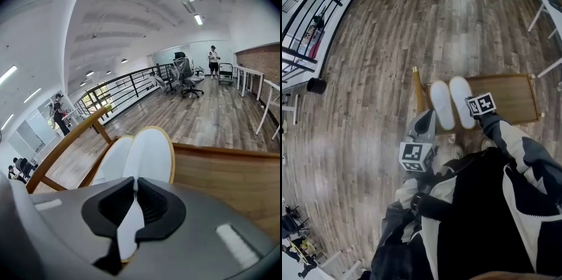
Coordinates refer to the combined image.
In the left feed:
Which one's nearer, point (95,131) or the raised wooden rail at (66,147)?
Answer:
the raised wooden rail at (66,147)
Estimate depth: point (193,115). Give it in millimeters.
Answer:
about 1339 mm
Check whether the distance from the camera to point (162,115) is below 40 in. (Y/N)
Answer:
N
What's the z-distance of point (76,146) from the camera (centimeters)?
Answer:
about 191.5 cm
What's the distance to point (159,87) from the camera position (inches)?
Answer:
about 134.4 in
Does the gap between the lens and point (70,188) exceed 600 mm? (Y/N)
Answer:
Y
